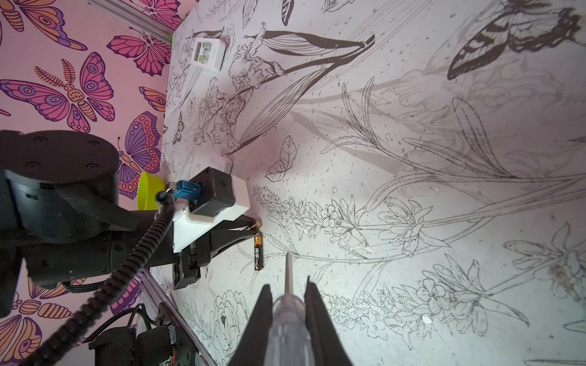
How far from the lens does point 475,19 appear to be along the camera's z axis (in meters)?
0.149

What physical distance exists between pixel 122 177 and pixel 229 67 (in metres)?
0.503

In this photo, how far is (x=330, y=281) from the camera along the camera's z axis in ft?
0.693

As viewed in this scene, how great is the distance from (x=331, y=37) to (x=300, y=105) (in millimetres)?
77

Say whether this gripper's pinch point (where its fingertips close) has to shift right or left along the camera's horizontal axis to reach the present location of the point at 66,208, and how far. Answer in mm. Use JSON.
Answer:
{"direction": "left", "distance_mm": 152}

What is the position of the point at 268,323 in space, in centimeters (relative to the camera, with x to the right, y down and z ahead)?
(-0.6, 4.5, 6.8)

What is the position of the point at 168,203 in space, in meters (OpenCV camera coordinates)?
(-0.096, 0.019, 0.166)

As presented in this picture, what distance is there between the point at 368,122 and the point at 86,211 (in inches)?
9.38

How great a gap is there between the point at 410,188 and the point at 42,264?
0.298 meters

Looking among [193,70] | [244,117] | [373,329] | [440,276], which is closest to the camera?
[440,276]

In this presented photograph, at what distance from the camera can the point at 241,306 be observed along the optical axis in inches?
12.17

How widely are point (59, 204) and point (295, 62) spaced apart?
26.4 centimetres

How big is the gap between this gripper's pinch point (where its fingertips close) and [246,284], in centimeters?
24.1

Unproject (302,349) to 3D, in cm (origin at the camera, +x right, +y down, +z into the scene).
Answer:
(0.4, 4.7, 6.0)

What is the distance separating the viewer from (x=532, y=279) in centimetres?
12.2

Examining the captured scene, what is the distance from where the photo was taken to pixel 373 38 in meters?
0.201

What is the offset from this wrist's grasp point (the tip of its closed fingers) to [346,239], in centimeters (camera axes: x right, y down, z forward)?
(5.9, 0.6, 10.9)

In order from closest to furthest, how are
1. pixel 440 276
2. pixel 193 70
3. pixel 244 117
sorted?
pixel 440 276 < pixel 244 117 < pixel 193 70

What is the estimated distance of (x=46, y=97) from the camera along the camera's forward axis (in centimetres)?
51.7

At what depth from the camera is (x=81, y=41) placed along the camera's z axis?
0.558m

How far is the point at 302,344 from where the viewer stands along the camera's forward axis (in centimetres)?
6.2

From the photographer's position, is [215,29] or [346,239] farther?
[215,29]

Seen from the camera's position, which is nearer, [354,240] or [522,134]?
[522,134]

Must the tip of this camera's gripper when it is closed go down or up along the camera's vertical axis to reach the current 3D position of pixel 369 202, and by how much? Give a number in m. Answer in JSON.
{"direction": "up", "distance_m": 0.029}

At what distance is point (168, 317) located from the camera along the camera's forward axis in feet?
1.562

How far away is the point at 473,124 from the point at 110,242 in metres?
0.308
